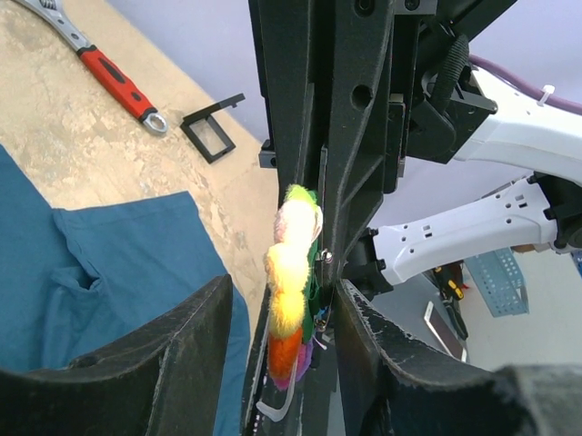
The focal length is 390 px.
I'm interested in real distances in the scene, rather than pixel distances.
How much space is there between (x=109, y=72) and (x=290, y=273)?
0.483 m

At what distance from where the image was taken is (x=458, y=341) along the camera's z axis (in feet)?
3.011

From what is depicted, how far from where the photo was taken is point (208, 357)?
11.0 centimetres

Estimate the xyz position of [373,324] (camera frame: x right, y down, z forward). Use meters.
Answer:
(0.020, 0.026, 0.095)

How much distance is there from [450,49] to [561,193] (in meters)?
0.241

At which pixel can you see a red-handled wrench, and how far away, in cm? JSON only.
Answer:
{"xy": [115, 82], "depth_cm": 49.7}

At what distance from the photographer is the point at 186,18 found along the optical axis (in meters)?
0.623

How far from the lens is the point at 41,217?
1.208 feet

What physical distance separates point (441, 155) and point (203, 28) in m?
0.495

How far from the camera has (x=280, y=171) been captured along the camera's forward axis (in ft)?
0.525

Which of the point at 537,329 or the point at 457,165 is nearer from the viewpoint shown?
the point at 457,165

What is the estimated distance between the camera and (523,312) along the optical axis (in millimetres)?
1023

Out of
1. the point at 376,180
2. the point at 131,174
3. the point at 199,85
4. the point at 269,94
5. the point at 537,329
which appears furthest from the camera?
the point at 537,329

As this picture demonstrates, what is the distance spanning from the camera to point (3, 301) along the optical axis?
0.317 meters

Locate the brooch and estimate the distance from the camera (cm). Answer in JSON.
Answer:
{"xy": [291, 272], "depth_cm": 11.9}

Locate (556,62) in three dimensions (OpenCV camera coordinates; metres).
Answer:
(0.401, -0.236, 0.579)

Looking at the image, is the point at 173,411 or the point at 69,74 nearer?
the point at 173,411

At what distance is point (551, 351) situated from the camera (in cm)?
227.5

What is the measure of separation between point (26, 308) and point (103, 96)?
282 millimetres
